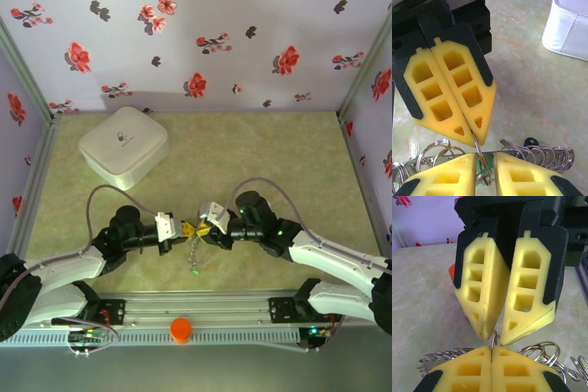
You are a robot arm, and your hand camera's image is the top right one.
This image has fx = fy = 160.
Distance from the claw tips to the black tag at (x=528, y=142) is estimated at 16.9 cm.
